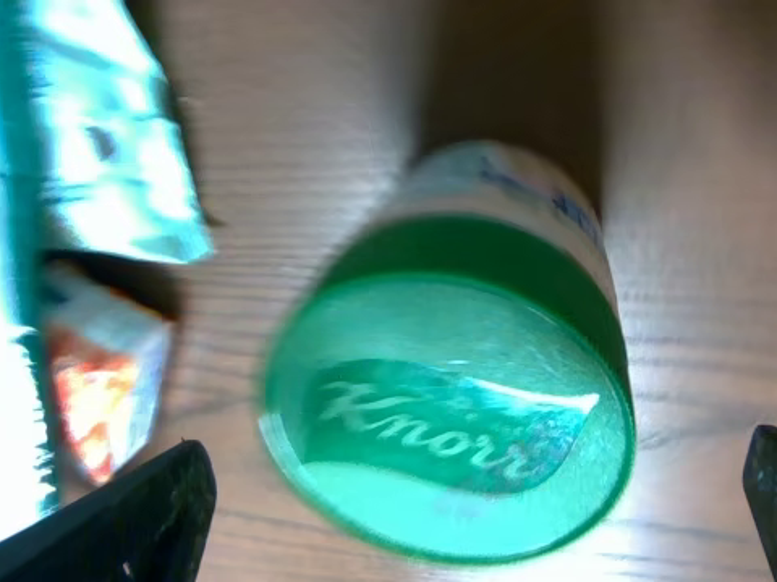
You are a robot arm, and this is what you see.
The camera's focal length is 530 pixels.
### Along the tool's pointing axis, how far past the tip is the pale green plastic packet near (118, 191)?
7.6 centimetres.

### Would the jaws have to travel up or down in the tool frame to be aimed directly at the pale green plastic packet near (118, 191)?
Up.

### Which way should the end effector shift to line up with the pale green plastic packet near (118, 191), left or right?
Left.

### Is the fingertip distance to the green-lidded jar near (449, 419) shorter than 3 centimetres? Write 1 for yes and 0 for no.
1

